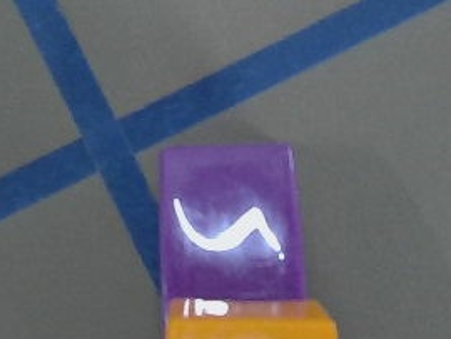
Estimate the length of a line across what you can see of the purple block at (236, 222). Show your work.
Real span ≈ 3.1 cm
Edges: (161, 225), (300, 221)
Span in the image = sqrt((300 - 161)^2 + (225 - 221)^2) = 139 px
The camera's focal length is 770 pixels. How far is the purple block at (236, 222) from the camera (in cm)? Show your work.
Distance from the camera = focal length * real span / span in the image = 770 * 3.1 / 139 = 17.2 cm
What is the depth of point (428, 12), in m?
0.20
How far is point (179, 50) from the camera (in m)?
0.20
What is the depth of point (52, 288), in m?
0.20
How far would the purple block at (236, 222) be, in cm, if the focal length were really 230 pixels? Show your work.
Distance from the camera = focal length * real span / span in the image = 230 * 3.1 / 139 = 5.1 cm
